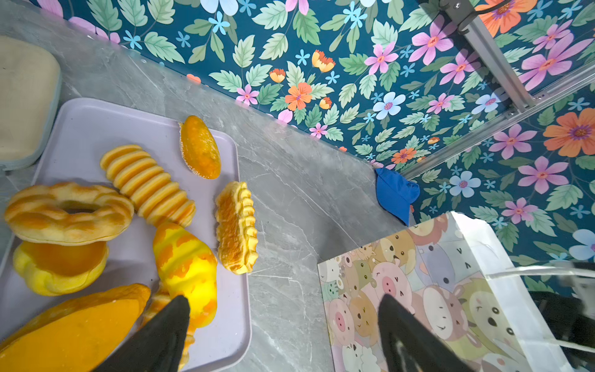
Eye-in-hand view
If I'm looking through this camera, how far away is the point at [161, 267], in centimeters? Estimated at 24.2 centimeters.
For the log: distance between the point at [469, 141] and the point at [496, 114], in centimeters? My estimate is 9.7 centimeters.
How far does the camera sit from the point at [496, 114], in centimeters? Around 65.3 centimeters.
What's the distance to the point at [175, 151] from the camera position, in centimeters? Close to 37.8 centimeters.
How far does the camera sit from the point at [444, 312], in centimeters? About 23.6 centimeters.
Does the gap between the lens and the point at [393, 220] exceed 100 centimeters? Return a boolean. false
